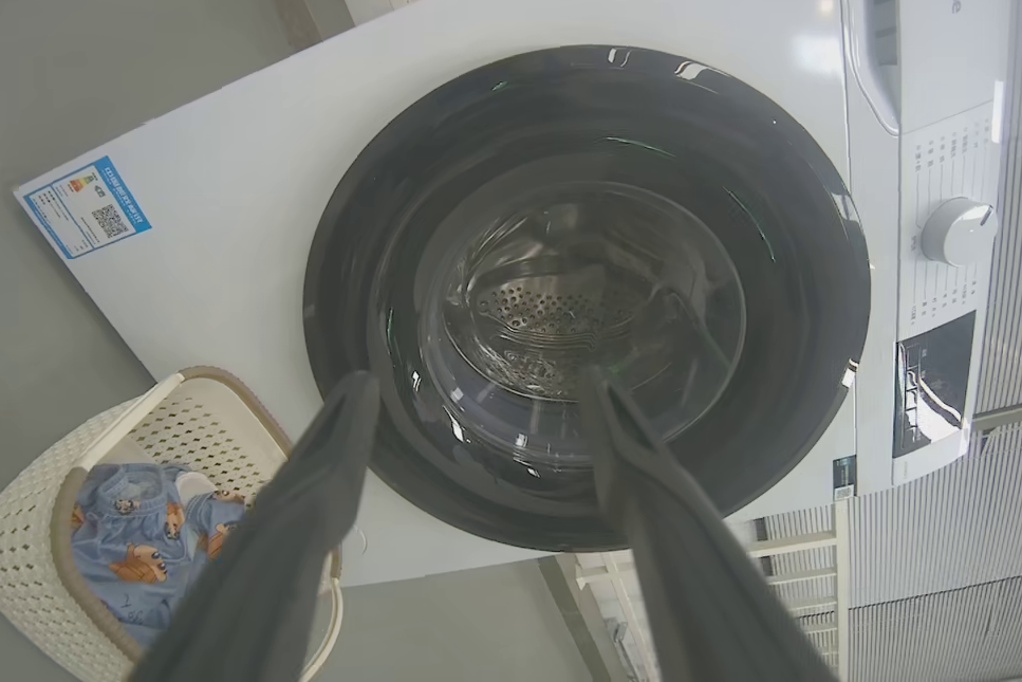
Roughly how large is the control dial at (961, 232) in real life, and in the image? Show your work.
Physical size ≈ 5.6 cm
Edge pixels: (925, 221), (992, 242)
Size in pixels = √((992 - 925)² + (242 - 221)²) = 70 px
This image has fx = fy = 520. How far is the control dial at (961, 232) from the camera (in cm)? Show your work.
Distance from the camera = focal length · physical size / size in pixels = 520 · 5.6 / 70 = 41.6 cm
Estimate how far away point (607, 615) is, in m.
2.045
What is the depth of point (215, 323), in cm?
50.3
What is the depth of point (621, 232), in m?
0.470
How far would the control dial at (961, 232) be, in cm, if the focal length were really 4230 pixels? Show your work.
Distance from the camera = focal length · physical size / size in pixels = 4230 · 5.6 / 70 = 338.4 cm
